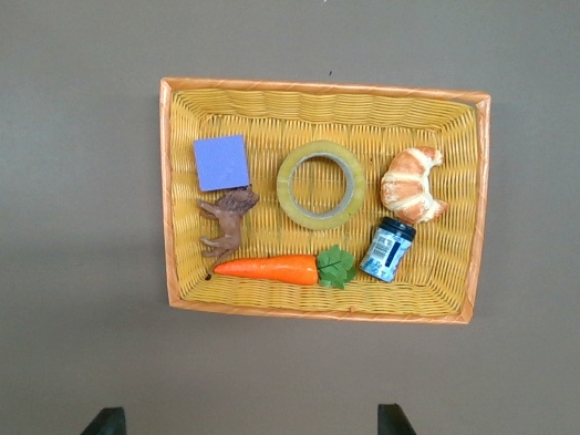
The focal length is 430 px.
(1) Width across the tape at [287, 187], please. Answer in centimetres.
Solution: 11.2 centimetres
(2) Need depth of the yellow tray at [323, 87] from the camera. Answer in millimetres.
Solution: 499 millimetres
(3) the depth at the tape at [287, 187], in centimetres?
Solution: 53.9 centimetres
